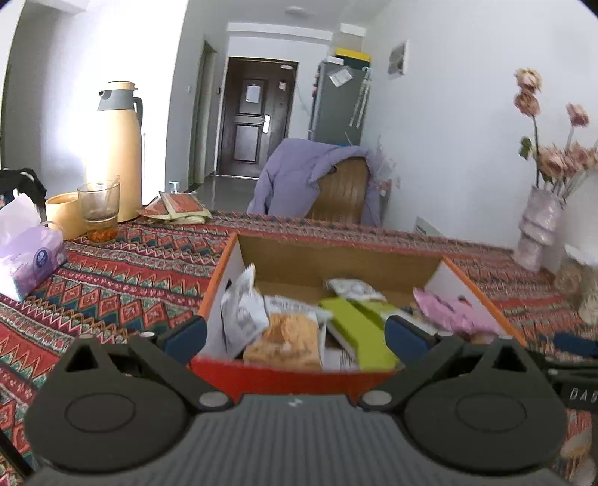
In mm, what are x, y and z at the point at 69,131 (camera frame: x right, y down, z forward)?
(-2469, -1279, 2079)

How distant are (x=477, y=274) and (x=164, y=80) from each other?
2796 millimetres

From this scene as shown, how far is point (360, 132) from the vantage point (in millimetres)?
2851

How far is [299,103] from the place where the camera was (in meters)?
4.177

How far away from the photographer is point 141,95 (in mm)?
2090

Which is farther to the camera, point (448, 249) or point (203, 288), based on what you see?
point (448, 249)

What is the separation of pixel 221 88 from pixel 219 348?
4642mm

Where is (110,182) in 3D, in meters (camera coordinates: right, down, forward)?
(-0.385, -0.139, 0.472)

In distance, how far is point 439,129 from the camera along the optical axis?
4.421 ft

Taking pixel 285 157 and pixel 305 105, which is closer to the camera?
pixel 285 157

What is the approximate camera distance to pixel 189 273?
389mm

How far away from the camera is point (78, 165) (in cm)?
225.6

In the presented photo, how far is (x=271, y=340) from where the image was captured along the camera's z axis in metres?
0.213

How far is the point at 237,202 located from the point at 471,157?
2688 millimetres

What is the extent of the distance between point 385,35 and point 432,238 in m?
2.555

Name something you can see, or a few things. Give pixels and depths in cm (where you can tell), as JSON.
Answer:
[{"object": "tissue pack", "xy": [30, 254]}, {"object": "glass", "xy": [99, 209]}, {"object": "cream cup", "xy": [64, 213], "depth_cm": 38.4}, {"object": "pink packet", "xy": [454, 312], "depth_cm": 23.2}, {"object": "white printed packet", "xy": [241, 310], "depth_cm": 24.2}, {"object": "cream thermos", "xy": [114, 153], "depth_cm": 45.9}]

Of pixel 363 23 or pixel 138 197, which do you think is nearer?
pixel 138 197

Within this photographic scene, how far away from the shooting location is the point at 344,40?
2.893 m
